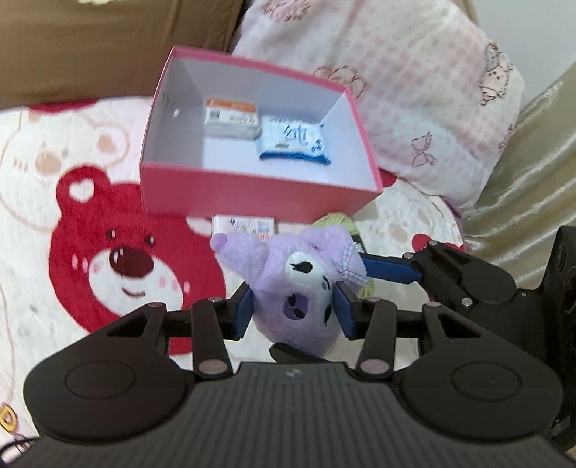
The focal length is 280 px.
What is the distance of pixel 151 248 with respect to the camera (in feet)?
0.95

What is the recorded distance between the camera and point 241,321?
0.11 m

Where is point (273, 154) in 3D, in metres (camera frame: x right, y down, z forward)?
(-0.021, -0.118, 0.399)

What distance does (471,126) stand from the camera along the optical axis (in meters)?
0.43

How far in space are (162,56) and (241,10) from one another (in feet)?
0.51

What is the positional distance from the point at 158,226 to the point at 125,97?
0.742 ft

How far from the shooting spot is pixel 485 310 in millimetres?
129

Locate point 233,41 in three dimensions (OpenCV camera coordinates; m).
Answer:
(-0.090, -0.312, 0.363)

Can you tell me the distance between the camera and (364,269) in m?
0.17

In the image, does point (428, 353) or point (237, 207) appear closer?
point (428, 353)

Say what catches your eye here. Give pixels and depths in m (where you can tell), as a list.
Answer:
- white carton [231,118]: 0.365 m
- pink box [252,196]: 0.292 m
- small carton [244,225]
- blue-edged packet [294,140]: 0.412 m

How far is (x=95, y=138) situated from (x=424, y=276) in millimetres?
414

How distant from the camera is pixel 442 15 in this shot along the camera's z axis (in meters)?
0.30

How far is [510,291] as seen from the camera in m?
0.13

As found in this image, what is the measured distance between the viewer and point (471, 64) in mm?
351

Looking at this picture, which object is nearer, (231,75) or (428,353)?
(428,353)

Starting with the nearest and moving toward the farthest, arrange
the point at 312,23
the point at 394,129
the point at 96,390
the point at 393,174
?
the point at 96,390 → the point at 312,23 → the point at 394,129 → the point at 393,174

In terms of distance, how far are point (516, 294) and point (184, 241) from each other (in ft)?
1.06
